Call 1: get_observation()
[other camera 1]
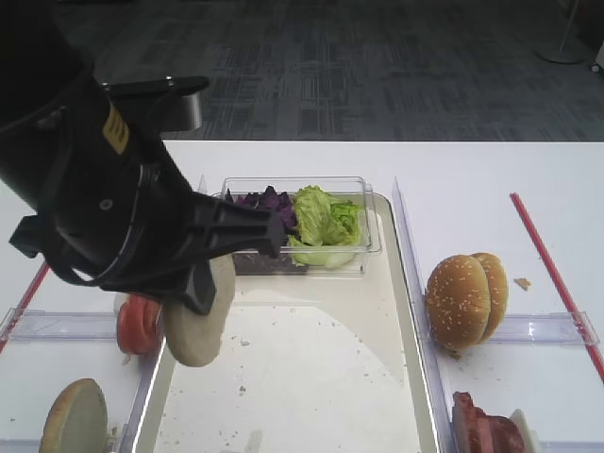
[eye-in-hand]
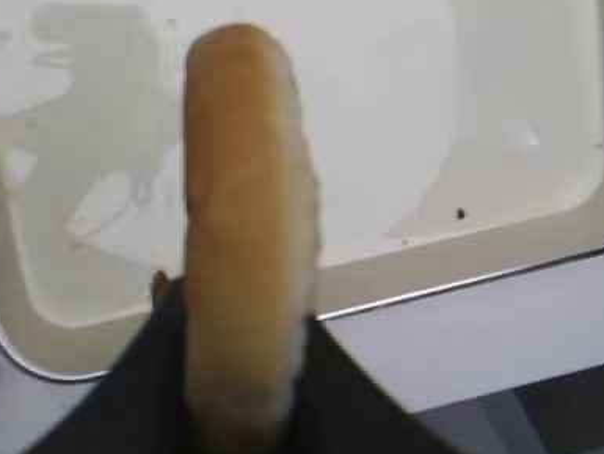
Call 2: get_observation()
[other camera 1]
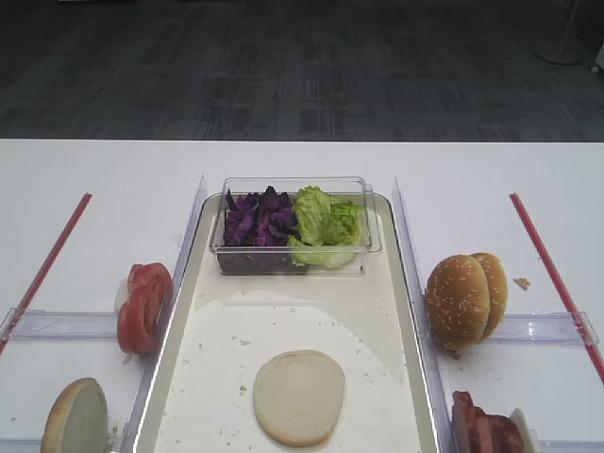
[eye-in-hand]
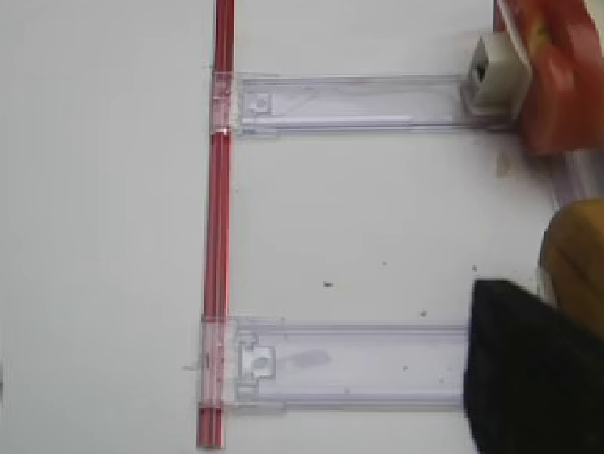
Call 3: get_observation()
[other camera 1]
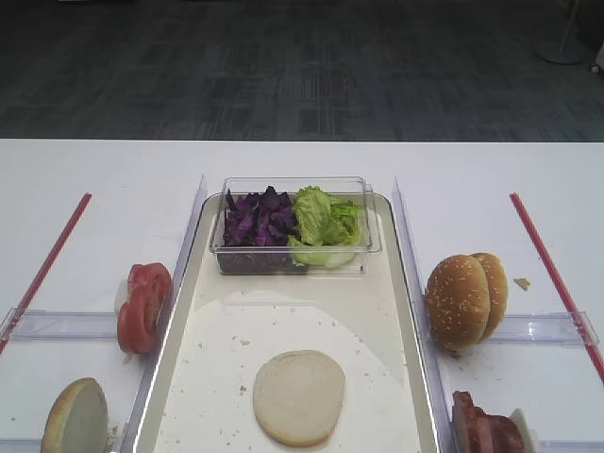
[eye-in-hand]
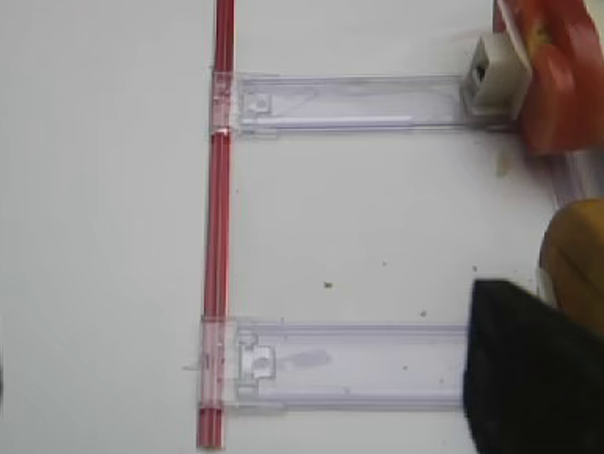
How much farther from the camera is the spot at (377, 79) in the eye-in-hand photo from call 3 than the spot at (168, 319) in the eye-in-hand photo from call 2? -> 6.7 cm
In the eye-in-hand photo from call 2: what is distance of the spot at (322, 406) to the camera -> approx. 33.2 cm
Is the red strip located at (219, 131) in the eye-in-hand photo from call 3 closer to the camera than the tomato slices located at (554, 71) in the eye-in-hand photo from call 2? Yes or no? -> no
